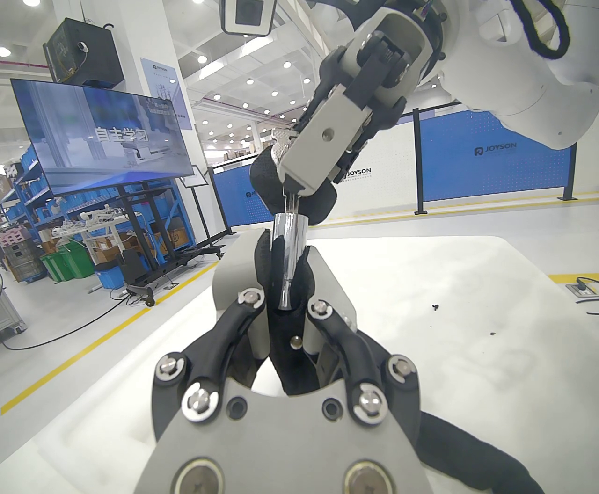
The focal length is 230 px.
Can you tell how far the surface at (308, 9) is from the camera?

3.290 metres or so.

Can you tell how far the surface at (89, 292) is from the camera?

2.680 metres or so.

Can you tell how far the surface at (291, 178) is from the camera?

0.117 metres or so.

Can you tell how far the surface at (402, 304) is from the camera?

0.341 metres or so.

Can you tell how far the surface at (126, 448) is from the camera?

0.172 metres or so.

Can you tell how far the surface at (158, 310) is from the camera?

1.813 metres or so.

